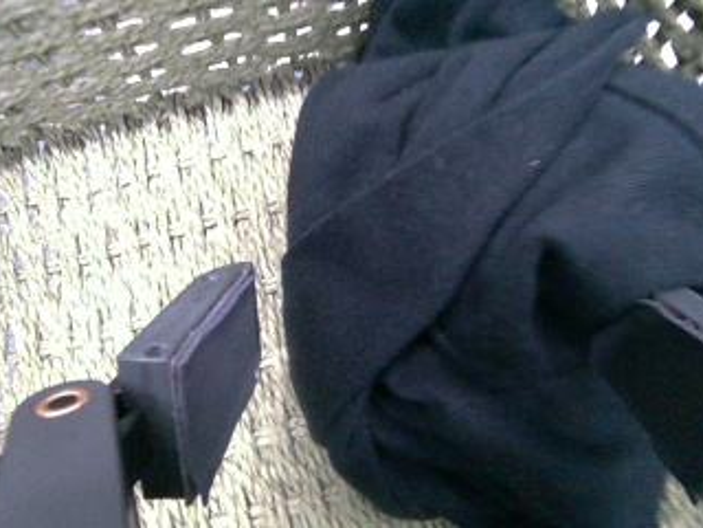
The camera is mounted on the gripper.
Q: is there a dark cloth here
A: yes
